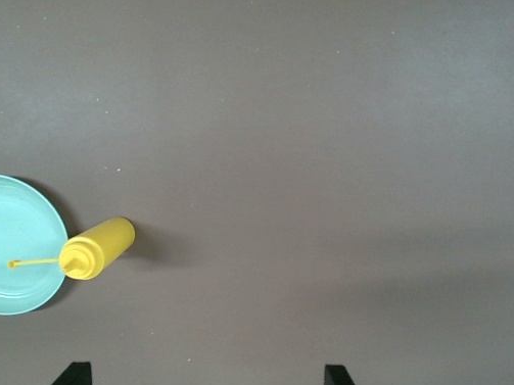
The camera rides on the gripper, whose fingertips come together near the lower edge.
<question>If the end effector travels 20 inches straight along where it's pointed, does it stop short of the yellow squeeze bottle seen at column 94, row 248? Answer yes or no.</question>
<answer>no</answer>
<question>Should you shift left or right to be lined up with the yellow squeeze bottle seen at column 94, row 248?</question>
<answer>Should be left.</answer>
